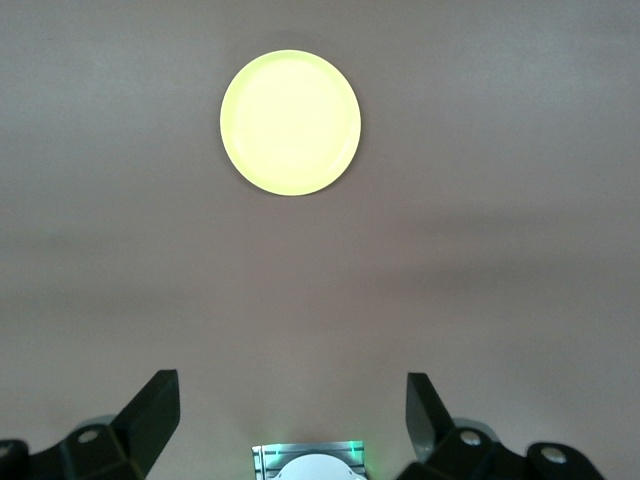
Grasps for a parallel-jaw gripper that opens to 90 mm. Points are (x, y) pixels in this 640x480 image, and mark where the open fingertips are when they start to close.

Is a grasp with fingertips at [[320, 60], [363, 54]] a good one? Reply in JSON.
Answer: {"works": false, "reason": "finger_hits_object"}

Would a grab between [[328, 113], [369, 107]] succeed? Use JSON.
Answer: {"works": true}

